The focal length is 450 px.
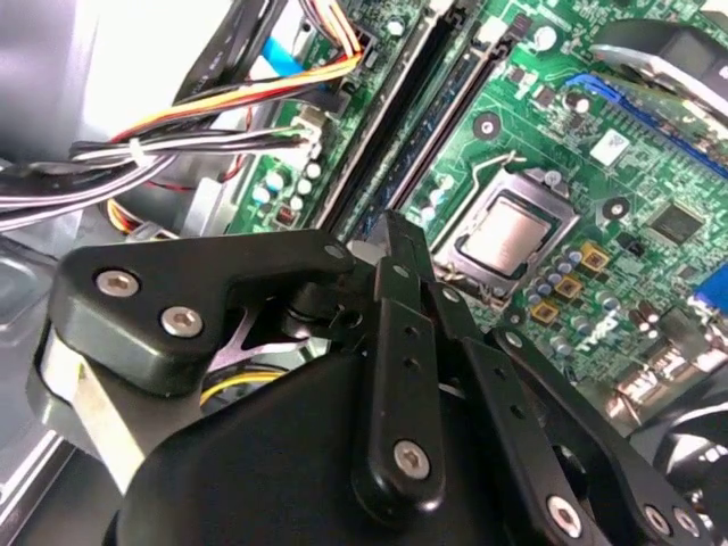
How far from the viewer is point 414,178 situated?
205mm

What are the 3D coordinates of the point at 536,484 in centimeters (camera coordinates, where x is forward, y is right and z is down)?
(7.0, 2.7, 3.4)

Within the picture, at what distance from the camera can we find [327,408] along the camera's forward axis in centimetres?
7.6

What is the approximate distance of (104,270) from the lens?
0.252 ft

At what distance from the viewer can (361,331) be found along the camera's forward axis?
0.11 metres

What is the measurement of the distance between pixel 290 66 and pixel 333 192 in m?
0.06

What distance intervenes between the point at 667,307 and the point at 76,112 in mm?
316

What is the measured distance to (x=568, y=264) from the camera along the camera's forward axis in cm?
21.9

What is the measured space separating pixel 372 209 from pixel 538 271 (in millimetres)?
90

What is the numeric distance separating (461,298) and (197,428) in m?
0.09

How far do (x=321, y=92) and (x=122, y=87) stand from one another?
0.11 metres

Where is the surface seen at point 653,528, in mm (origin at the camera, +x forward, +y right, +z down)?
(78, 51, 45)

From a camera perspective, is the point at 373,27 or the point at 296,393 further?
the point at 373,27

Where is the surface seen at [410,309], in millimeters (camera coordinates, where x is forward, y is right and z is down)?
(103, 11, 9)

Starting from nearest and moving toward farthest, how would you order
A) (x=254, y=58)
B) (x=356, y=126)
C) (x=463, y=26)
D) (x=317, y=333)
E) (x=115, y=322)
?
(x=115, y=322) < (x=317, y=333) < (x=254, y=58) < (x=463, y=26) < (x=356, y=126)

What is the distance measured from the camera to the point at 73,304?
7.0 cm

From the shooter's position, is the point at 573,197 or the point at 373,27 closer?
the point at 373,27

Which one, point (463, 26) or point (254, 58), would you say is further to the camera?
point (463, 26)

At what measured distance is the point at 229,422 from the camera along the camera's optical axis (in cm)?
6.6

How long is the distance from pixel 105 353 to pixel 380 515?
0.05 m

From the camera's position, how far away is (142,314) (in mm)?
72

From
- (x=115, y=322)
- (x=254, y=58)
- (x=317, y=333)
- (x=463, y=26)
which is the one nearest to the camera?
(x=115, y=322)

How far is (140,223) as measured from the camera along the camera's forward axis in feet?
0.68
